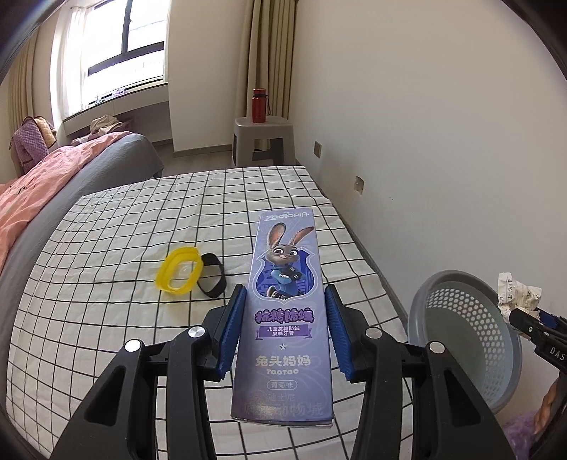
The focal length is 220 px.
> Compute the depth of the checked bed @ (124, 248) in camera coordinates.
Options: 316 millimeters | 691 millimeters | 144 millimeters | 66 millimeters
316 millimeters
> Which of these is closer to the viewer: the purple toothpaste box @ (287, 301) or the spot at (333, 214)?
Options: the purple toothpaste box @ (287, 301) | the spot at (333, 214)
the purple toothpaste box @ (287, 301)
> What distance separates the spot at (224, 81) from the camera?
Options: 676 millimeters | 1445 millimeters
1445 millimeters
